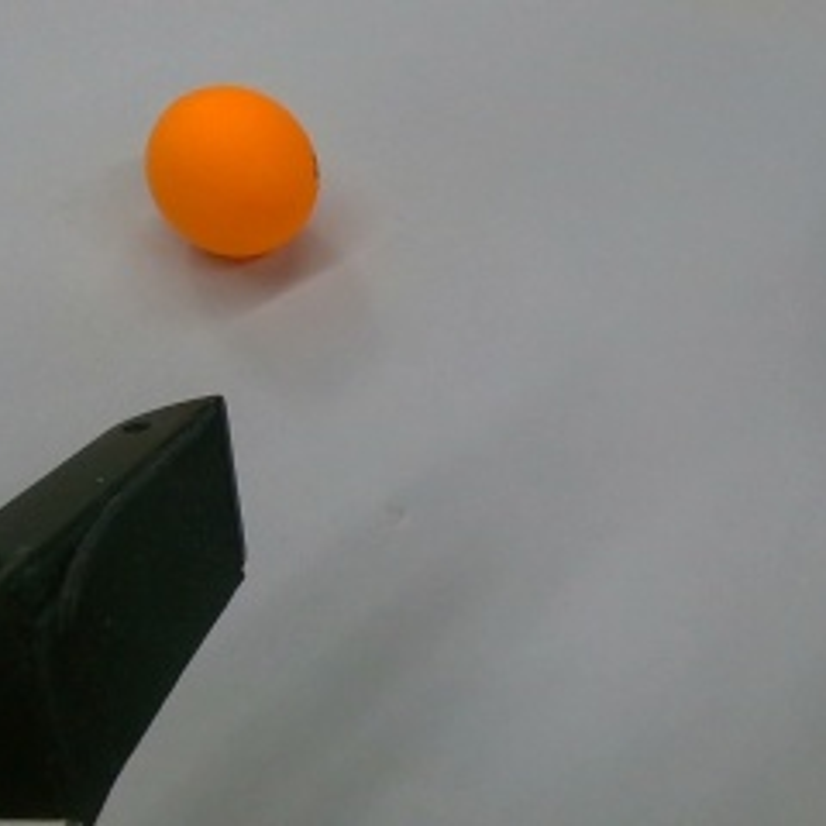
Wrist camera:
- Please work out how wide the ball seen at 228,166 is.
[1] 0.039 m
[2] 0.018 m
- 1
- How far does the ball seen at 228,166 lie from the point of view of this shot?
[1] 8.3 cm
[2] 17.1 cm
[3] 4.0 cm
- 2
